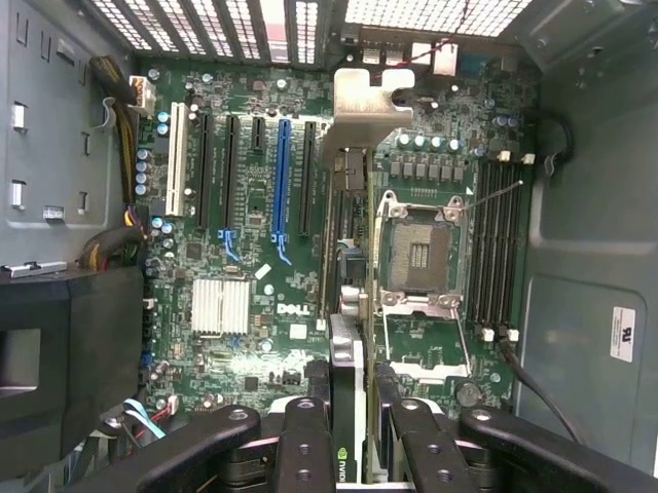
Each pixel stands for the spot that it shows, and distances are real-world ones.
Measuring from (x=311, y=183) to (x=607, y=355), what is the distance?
0.763 feet

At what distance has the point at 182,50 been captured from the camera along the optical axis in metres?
0.302

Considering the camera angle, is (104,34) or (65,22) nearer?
(65,22)

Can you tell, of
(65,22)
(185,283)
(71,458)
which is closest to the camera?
(65,22)

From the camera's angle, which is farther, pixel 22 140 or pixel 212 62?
pixel 212 62

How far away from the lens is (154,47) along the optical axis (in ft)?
0.979

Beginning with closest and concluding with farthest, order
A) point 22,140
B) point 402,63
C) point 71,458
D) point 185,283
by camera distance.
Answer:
point 22,140 → point 71,458 → point 402,63 → point 185,283

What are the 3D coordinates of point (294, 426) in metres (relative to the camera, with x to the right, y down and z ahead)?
(-0.008, 0.041, 0.095)

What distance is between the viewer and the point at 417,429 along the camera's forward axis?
0.309 feet

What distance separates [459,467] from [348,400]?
0.197 ft

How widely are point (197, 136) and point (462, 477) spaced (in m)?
0.308

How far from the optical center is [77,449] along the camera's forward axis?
0.867 feet

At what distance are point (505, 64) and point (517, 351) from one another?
0.232 meters

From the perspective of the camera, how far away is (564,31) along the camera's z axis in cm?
24.5

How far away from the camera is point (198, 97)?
320mm

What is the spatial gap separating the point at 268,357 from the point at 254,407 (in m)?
0.043

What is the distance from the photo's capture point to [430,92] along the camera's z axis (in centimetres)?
32.9

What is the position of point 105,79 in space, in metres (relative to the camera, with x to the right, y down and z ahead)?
(-0.140, -0.108, 0.251)

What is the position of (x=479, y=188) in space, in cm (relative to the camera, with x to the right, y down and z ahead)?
(12.5, -5.2, 33.3)

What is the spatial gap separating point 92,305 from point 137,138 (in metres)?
0.148

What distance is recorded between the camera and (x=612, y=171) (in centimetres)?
25.3

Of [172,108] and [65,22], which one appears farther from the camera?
[172,108]

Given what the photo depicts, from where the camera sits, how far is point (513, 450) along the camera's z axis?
9.0 centimetres
